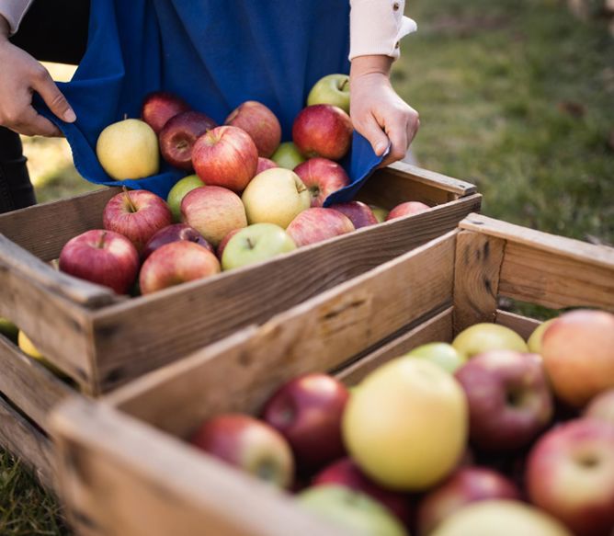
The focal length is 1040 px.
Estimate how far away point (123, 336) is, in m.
0.75
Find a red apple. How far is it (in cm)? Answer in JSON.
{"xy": [247, 447], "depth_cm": 68.4}
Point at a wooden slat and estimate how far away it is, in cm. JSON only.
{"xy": [251, 294], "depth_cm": 82.0}
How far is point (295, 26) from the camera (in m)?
1.12
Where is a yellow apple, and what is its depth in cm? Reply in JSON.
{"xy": [406, 424], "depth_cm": 67.1}
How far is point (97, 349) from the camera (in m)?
0.74
